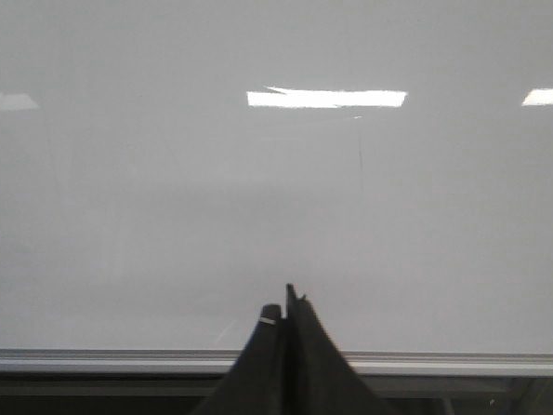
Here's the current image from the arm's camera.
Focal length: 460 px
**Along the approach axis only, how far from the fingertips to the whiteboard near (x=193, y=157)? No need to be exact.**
23 cm

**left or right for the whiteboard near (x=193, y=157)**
Left

